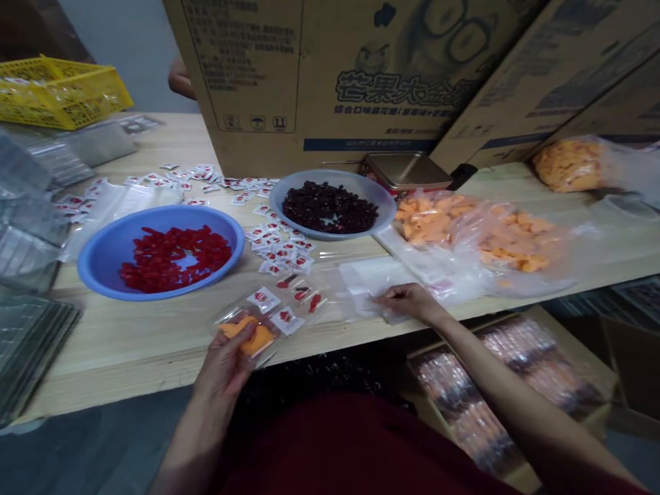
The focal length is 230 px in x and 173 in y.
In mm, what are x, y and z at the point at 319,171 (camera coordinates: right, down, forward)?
(-32, -289, 635)

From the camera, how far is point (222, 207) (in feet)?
1.93

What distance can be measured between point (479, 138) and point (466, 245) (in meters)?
0.51

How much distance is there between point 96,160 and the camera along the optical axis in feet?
1.95

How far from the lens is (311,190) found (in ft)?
1.98

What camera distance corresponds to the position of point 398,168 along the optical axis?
0.77 metres

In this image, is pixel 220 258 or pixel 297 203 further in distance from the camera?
pixel 297 203

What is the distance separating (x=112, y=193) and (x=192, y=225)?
10.14 inches

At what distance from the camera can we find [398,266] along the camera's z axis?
21.98 inches

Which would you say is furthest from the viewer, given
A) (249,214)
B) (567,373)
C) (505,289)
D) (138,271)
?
(567,373)

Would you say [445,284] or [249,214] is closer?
[445,284]

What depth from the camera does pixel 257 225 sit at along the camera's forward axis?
562 mm

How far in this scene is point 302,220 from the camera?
560 millimetres

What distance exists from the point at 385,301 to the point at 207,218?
43.0cm

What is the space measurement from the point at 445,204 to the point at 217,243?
0.62 metres

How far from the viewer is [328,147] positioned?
626 mm

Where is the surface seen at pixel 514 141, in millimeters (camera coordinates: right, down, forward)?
(641, -491, 813)

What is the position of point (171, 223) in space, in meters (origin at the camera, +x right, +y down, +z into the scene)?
(-0.349, -0.071, 0.472)

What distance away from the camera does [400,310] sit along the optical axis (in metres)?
0.44

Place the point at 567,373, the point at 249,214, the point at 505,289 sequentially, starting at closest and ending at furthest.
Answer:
1. the point at 505,289
2. the point at 249,214
3. the point at 567,373

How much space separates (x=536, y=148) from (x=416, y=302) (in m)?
1.08

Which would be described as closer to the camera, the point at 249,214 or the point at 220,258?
the point at 220,258

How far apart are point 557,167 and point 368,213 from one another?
83.9 cm
